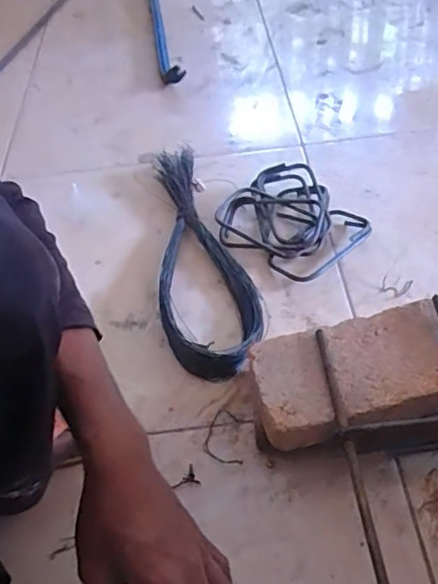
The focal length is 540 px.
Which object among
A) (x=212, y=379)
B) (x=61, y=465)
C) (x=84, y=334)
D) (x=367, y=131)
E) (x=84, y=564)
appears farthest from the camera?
(x=367, y=131)

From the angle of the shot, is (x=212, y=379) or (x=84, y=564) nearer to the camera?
(x=84, y=564)

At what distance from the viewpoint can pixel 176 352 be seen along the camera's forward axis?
628mm

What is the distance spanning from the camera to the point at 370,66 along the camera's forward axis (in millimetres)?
1088

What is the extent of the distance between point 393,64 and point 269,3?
34.6cm

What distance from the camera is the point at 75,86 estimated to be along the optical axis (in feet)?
3.49

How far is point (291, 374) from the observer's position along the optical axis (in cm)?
50.1

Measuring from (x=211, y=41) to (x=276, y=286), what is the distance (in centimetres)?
66.0

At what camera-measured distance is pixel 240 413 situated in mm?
580

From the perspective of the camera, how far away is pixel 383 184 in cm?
82.6

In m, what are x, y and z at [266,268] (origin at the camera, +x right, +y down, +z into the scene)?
(0.063, -0.030, 0.722)

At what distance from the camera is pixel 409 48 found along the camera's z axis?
112.1 centimetres

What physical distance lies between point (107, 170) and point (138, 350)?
1.173 ft

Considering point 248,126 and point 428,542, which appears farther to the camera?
point 248,126

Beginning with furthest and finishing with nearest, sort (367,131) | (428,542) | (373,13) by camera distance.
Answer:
(373,13), (367,131), (428,542)

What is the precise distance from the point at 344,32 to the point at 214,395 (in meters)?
0.87

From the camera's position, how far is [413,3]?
1.19 metres

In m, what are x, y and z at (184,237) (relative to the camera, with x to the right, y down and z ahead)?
(-0.046, -0.074, 0.759)

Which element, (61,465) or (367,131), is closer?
(61,465)

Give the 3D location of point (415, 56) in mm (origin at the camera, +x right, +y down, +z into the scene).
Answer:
(393, -468, 1099)

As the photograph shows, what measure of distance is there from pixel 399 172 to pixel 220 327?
399 millimetres

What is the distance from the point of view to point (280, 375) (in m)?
0.50

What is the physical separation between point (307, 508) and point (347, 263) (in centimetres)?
33.3
